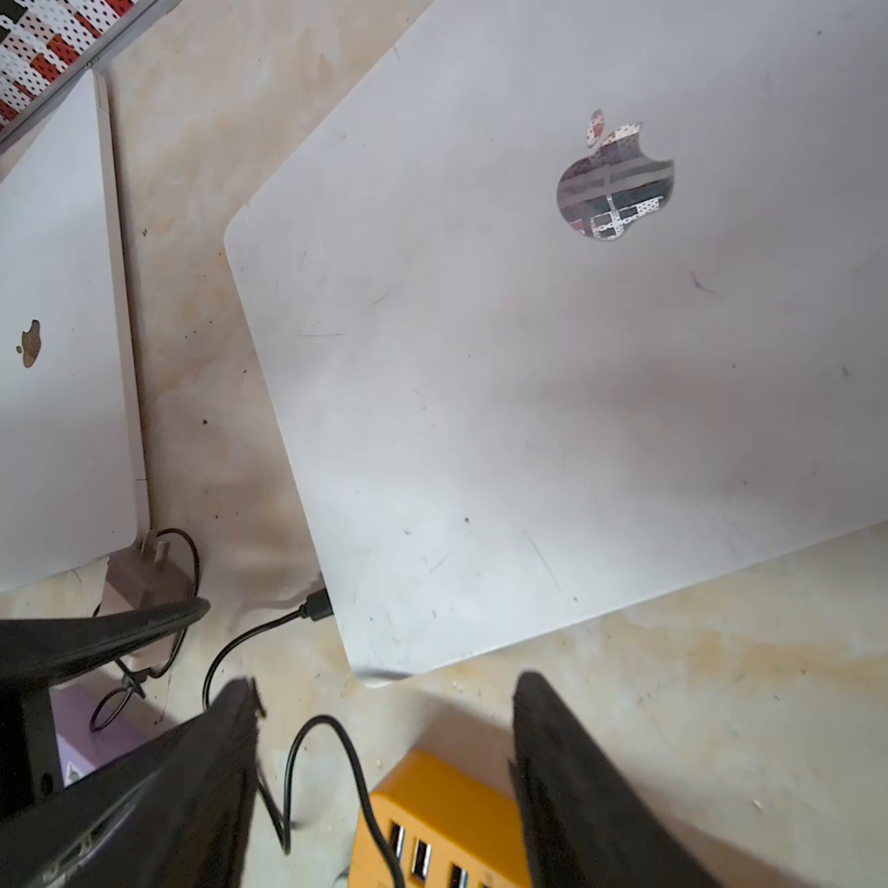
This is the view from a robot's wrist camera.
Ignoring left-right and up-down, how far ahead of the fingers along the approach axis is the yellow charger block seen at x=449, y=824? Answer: 3 centimetres
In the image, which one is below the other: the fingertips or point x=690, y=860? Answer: point x=690, y=860
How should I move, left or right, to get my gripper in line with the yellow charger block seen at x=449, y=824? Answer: right
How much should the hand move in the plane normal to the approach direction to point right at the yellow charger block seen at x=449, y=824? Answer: right 2 centimetres, down 8 centimetres
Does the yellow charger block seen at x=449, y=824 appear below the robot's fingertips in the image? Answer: yes
